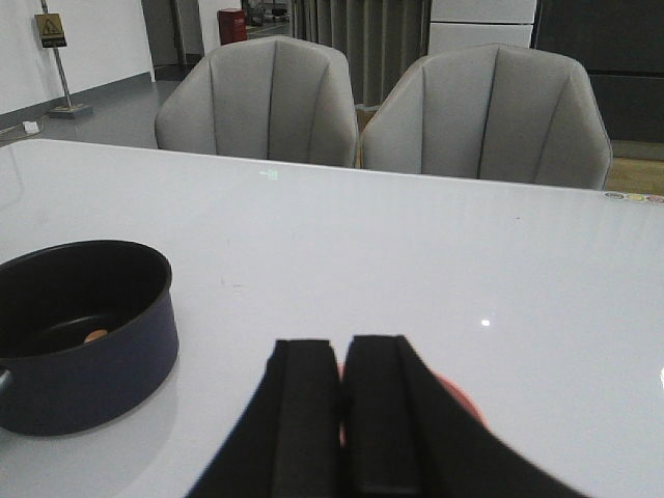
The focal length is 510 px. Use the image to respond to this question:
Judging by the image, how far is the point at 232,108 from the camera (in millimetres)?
1152

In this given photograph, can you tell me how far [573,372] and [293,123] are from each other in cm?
83.8

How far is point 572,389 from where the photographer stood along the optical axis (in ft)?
1.362

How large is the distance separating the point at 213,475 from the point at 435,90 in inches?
40.33

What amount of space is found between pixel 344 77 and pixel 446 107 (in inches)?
8.71

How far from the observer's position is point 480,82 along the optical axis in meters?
1.008

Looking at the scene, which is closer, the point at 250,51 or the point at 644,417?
the point at 644,417

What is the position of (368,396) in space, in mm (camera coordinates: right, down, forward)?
(6, 30, 95)

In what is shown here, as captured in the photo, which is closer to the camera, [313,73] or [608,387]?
[608,387]

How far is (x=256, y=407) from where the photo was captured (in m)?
0.091

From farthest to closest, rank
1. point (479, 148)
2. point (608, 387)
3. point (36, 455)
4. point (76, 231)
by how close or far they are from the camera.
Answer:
point (479, 148) > point (76, 231) > point (608, 387) > point (36, 455)

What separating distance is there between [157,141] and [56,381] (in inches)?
34.10

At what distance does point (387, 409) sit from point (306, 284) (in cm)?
46.9

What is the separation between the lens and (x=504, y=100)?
988 millimetres

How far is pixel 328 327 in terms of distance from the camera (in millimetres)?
494

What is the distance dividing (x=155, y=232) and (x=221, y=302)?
0.206 meters

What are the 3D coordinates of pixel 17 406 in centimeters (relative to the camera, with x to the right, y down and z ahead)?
(-22.5, 11.8, 36.1)

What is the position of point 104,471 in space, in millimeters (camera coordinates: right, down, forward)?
(-163, 164, 361)

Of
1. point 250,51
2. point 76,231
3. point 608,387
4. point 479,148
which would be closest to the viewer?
point 608,387

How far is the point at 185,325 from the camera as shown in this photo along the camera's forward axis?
1.647ft

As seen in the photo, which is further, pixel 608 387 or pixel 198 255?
pixel 198 255

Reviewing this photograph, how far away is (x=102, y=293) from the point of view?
0.502 meters

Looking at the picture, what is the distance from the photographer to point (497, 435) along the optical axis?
37.9 cm
